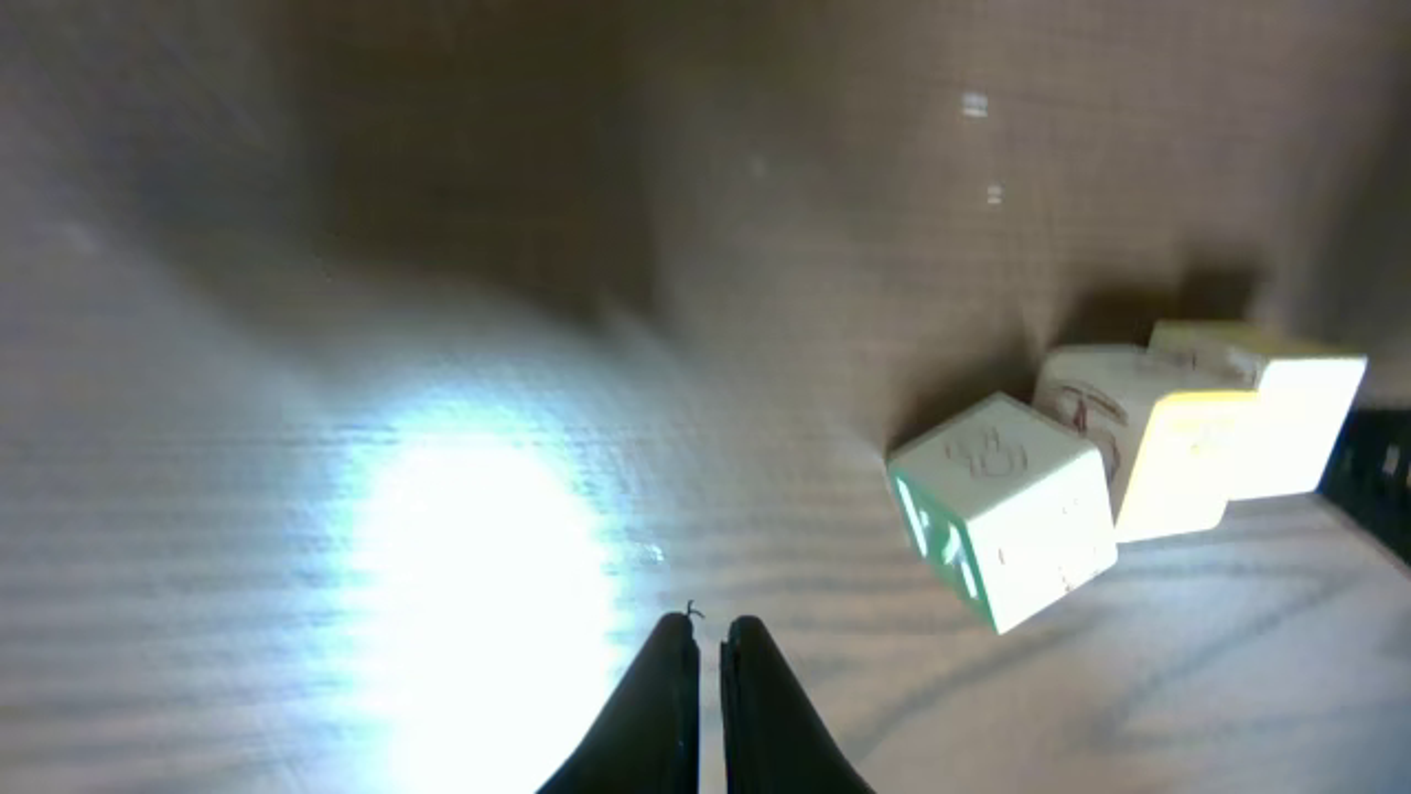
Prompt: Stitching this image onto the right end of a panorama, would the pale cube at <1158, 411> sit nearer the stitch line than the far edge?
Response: No

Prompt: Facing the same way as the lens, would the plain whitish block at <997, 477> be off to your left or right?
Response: Right

